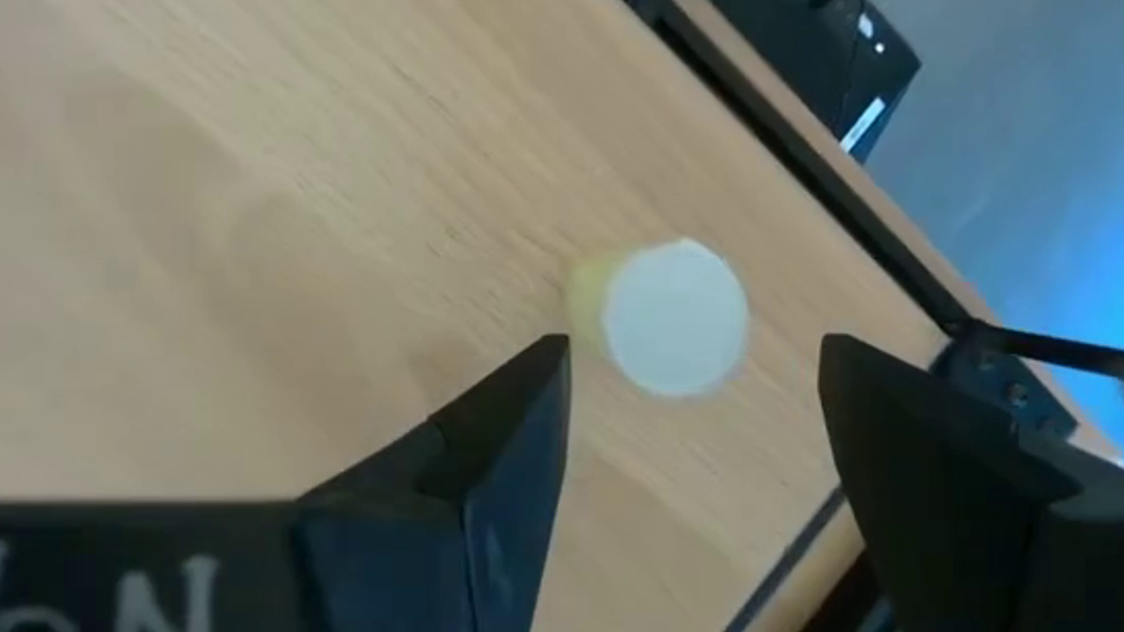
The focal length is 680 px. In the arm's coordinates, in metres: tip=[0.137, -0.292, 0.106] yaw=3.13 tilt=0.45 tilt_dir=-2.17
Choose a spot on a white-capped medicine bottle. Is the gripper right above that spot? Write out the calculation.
White-capped medicine bottle: pixel (674, 316)
Spot straight below the gripper: (676, 373)
Offset right in the image ≈ 0.000 m
Offset up in the image ≈ 0.010 m
Image right, in the arm's axes = (cos(yaw), sin(yaw)) = (cos(3.13), sin(3.13)) = (-1.000, 0.012)
Image up, in the arm's axes = (-sin(yaw), cos(yaw)) = (-0.012, -1.000)
Move = offset right × image right + offset up × image up = 0.000 × (-1.000, 0.012) + 0.010 × (-0.012, -1.000) = (0.000, -0.010) m
New position = tip + move = (0.137, -0.292) + (0.000, -0.010) = (0.137, -0.302) m
Length of the move = √(0.000² + (-0.010)²) = 0.010 m
Lined up (within 0.02 m)? 0.010 < 0.02, so yes
